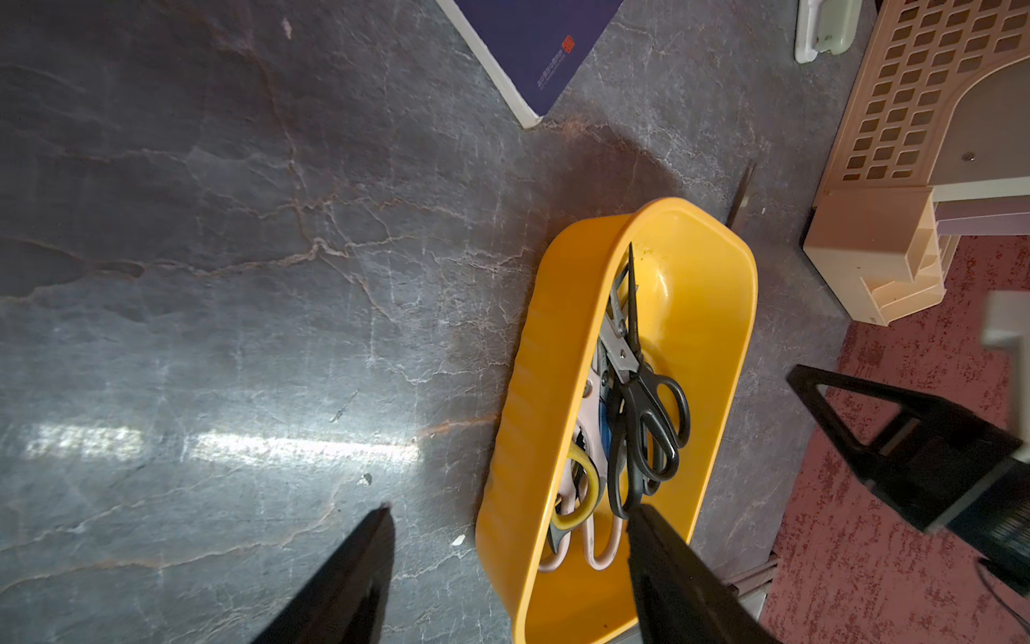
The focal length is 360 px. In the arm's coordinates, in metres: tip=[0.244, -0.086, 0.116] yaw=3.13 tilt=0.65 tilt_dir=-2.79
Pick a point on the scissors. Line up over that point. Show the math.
Scissors: at (638, 414)
Spot straight below the gripper: (389, 383)
Gap right in the picture ≈ 0.145 m
Gap up in the picture ≈ -0.043 m
Picture right, in the arm's axes = (cos(yaw), sin(yaw)) = (cos(3.13), sin(3.13)) = (-1.000, 0.012)
Picture up, in the arm's axes = (-sin(yaw), cos(yaw)) = (-0.012, -1.000)
Move = gap right · picture right + gap up · picture up = 0.145 · (-1.000, 0.012) + (-0.043) · (-0.012, -1.000) = (-0.144, 0.045) m
Goal = tip + move = (0.244, -0.086) + (-0.144, 0.045) = (0.100, -0.041) m
Distance to move = √((-0.144)² + 0.045²) = 0.151 m
Lined up before moving (within 0.02 m)? 0.151 ≥ 0.02, so no
